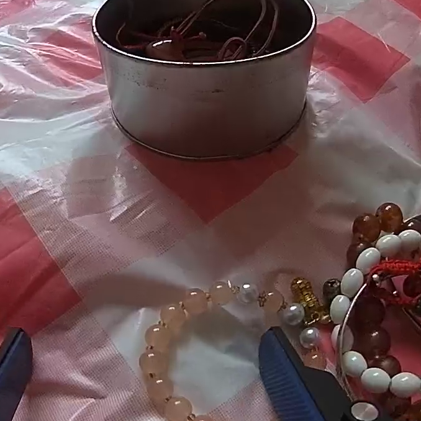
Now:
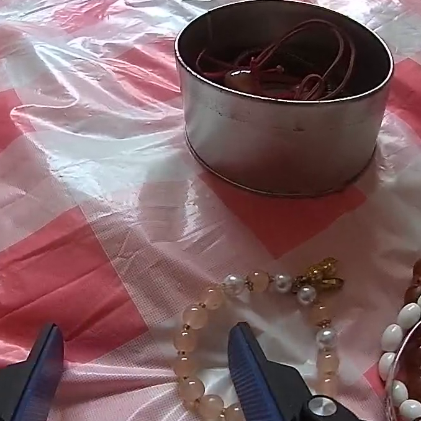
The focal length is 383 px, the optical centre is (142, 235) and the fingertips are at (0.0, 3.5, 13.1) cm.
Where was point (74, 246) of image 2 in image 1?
[2, 227]
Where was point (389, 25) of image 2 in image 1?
out of view
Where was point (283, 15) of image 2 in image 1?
out of view
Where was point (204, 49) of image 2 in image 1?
[124, 24]
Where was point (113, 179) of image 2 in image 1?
[39, 159]
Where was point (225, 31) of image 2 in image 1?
[146, 4]
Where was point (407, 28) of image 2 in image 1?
out of view
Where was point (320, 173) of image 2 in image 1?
[246, 134]
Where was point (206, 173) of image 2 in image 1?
[133, 145]
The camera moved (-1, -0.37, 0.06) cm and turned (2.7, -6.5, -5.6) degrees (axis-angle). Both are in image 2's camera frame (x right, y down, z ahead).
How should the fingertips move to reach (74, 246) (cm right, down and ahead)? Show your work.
Match in image 1: (2, 227)
Lens distortion: too large to triangulate
Depth ≈ 13.9 cm
Right of the camera = (x − centre x) × depth / focal length = (74 − 142) × 13.9 / 383 = -2.5 cm
Down from the camera = (y − centre y) × depth / focal length = (246 − 235) × 13.9 / 383 = 0.4 cm
From the fingertips = (right, down, depth) − fingertips = (-2.5, 0.4, 13.9) − (0.0, 3.5, 13.1) = (-2.5, -3.1, 0.8) cm
Between the fingers? no
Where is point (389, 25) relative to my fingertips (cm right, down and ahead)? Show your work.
Match in image 1: out of view, so can't triangulate
Depth ≈ 19.4 cm
Right of the camera ≈ 17.1 cm
Down from the camera ≈ -14.5 cm
From the fingertips = (right, down, depth) − fingertips = (17.1, -14.5, 19.4) − (0.0, 3.5, 13.1) = (17.1, -18.0, 6.3) cm
Between the fingers? no
